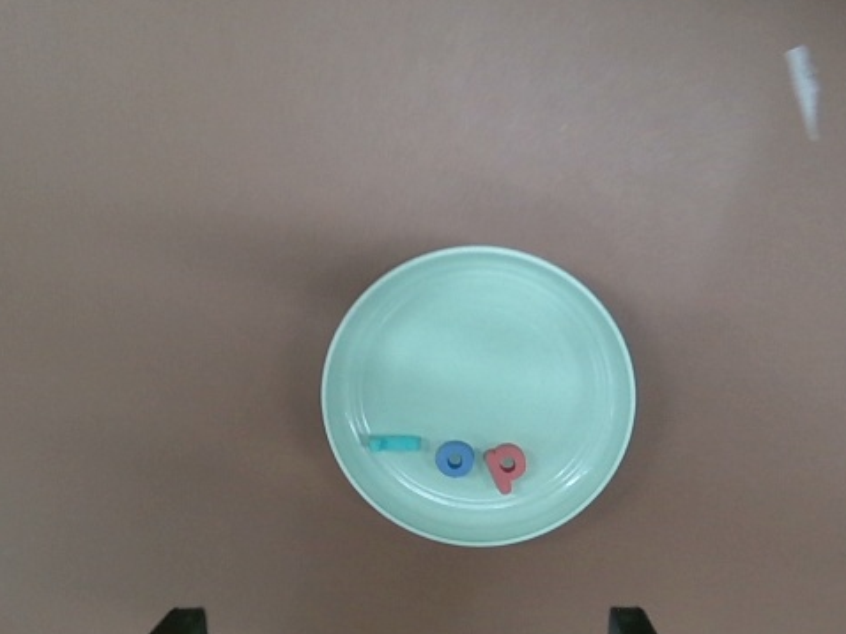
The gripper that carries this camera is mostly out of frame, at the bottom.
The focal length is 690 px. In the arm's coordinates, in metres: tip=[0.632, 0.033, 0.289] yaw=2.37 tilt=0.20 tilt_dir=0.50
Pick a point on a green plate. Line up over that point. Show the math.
Green plate: pixel (476, 346)
Where the gripper would land: (463, 335)
Offset right in the picture ≈ 0.009 m
Offset up in the picture ≈ -0.008 m
Picture right, in the arm's axes = (cos(yaw), sin(yaw)) = (cos(2.37), sin(2.37)) = (-0.717, 0.697)
Picture up, in the arm's axes = (-sin(yaw), cos(yaw)) = (-0.697, -0.717)
Move = offset right · picture right + offset up · picture up = 0.009 · (-0.717, 0.697) + (-0.008) · (-0.697, -0.717) = (-0.001, 0.012) m
Target = tip + move = (0.632, 0.033) + (-0.001, 0.012) = (0.631, 0.045) m
Distance to move = √((-0.001)² + 0.012²) = 0.012 m
Lined up already (within 0.02 m)? 0.012 < 0.02, so yes
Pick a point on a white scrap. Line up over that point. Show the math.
White scrap: pixel (804, 77)
Where the gripper would land: (463, 335)
Offset right in the picture ≈ 0.203 m
Offset up in the picture ≈ 0.153 m
Picture right, in the arm's axes = (cos(yaw), sin(yaw)) = (cos(2.37), sin(2.37)) = (-0.717, 0.697)
Picture up, in the arm's axes = (-sin(yaw), cos(yaw)) = (-0.697, -0.717)
Move = offset right · picture right + offset up · picture up = 0.203 · (-0.717, 0.697) + 0.153 · (-0.697, -0.717) = (-0.252, 0.032) m
Target = tip + move = (0.632, 0.033) + (-0.252, 0.032) = (0.380, 0.065) m
Distance to move = √((-0.252)² + 0.032²) = 0.254 m
Lined up already (within 0.02 m)? 0.254 ≥ 0.02, so no
